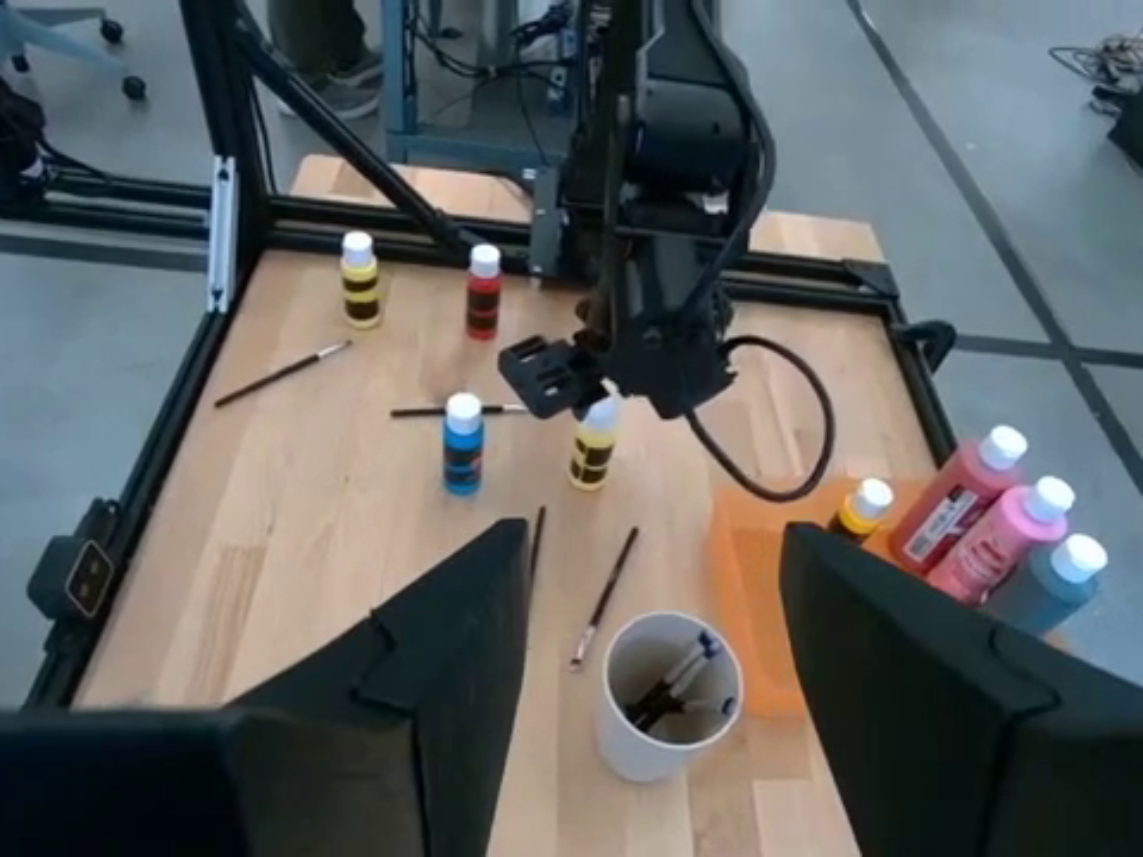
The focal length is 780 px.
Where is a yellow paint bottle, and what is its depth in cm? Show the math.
Pixel: (360, 265)
Endpoints: (358, 231), (364, 326)
Size in the image = √((364 - 358)² + (326 - 231)²) = 95 px
Actual size ≈ 9.7 cm
Depth = focal length · actual size / size in the image = 780 · 9.7 / 95 = 79.6 cm
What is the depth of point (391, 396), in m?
0.73
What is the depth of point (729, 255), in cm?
41.8
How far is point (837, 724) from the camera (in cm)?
8.8
